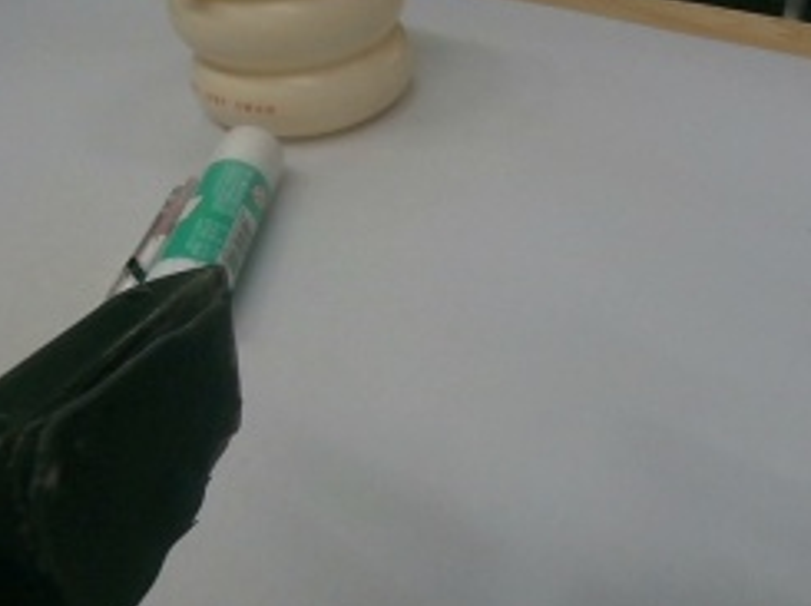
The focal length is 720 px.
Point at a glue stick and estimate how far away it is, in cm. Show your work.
Location: (223, 213)
Endpoints: (193, 197), (254, 230)
Apparent size = √((254 - 193)² + (230 - 197)²) = 69 px
Real size ≈ 2.3 cm
Distance = focal length × real size / apparent size = 720 × 2.3 / 69 = 24.0 cm
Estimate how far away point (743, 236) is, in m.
0.264
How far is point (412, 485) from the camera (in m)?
0.189
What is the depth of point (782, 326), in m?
0.230
